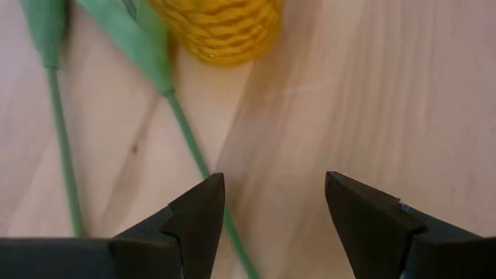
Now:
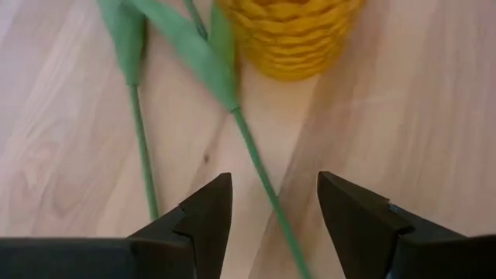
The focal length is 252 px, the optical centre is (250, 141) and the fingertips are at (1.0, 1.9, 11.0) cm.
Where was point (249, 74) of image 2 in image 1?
[182, 58]
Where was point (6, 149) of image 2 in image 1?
out of view
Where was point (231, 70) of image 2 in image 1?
[163, 52]
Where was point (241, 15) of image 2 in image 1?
out of view
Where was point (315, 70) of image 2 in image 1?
[249, 57]
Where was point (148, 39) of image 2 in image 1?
[71, 18]
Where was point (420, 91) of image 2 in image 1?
[350, 80]
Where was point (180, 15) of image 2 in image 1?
out of view
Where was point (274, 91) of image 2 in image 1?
[208, 75]
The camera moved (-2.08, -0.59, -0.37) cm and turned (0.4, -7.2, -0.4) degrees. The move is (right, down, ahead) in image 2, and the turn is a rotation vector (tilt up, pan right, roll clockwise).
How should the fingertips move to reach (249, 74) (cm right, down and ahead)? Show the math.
Match in image 1: (182, 58)
Lens distortion: small
Without the rotation = (182, 58) rotated by (-0.4, 7.2, 0.4) degrees = (216, 62)
Disparity in x = 216 - 249 = -33 px
Pixels from centre = 216 - 250 = -34 px
Depth = (focal length · move right - pixels from centre · move ahead) / disparity = (252 · (-2.08) - (-34) · (-0.37)) / (-33) = (-524.16 - 12.58) / (-33) = -536.74 / (-33) = 16.3 cm
Right of the camera = (x - centre x) · depth / focal length = (249 - 250) · 16.3 / 252 = -0.1 cm
Down from the camera = (y - centre y) · depth / focal length = (74 - 141) · 16.3 / 252 = -4.3 cm
From the fingertips = (right, down, depth) - fingertips = (-0.1, -4.3, 16.3) - (1.0, 1.9, 11.0) = (-1.1, -6.2, 5.3) cm
Between the fingers? no
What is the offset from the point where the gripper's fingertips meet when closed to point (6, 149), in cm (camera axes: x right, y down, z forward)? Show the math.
Match in image 1: out of view, so can't triangulate
Estimated depth ≈ 17.5 cm
Right of the camera ≈ -17.1 cm
Down from the camera ≈ 0.5 cm
From the fingertips = (right, down, depth) - fingertips = (-17.1, 0.5, 17.5) - (1.0, 1.9, 11.0) = (-18.1, -1.4, 6.5) cm
Between the fingers? no
